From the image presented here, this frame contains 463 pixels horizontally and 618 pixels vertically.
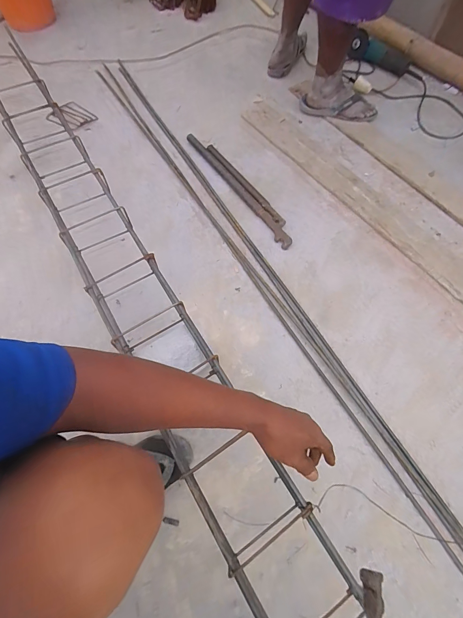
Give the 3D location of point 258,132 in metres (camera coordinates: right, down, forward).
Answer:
(0.102, -0.670, 1.185)

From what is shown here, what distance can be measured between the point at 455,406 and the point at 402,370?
0.463 ft

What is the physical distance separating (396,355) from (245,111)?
101.6 centimetres

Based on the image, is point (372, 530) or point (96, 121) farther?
point (96, 121)

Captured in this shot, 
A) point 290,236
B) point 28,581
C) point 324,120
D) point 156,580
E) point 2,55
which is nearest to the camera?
point 28,581

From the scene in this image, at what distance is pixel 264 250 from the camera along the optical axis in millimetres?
926

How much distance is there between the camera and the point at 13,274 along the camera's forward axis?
2.940 feet

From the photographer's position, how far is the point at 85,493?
22.5cm

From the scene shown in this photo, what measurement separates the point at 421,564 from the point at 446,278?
0.689 meters

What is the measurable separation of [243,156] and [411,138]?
2.096 feet

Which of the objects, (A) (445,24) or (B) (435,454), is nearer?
(B) (435,454)

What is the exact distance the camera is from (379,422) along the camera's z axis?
715mm

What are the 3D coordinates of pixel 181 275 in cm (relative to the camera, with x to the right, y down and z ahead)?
(-14.5, -9.9, 91.2)

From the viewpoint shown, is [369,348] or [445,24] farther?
[445,24]

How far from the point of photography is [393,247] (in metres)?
0.917

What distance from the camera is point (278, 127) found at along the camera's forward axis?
3.870 ft

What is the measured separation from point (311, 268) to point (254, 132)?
63.7cm

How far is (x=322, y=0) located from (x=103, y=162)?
0.825 metres

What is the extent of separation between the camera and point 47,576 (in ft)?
0.655

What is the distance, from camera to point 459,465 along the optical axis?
70.0 cm

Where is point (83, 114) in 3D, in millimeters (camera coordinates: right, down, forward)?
(-595, -783, 1258)

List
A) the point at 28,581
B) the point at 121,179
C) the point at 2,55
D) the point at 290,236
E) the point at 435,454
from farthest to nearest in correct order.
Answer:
1. the point at 2,55
2. the point at 121,179
3. the point at 290,236
4. the point at 435,454
5. the point at 28,581

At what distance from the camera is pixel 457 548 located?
2.053ft
